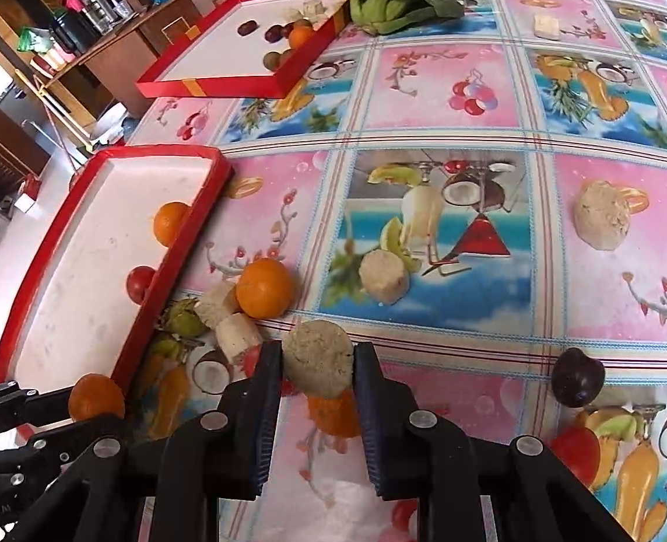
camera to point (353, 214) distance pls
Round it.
Approximately 0.24 m
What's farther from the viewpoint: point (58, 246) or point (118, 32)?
Point (118, 32)
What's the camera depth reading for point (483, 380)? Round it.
Approximately 0.17 m
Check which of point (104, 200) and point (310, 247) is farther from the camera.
Point (104, 200)
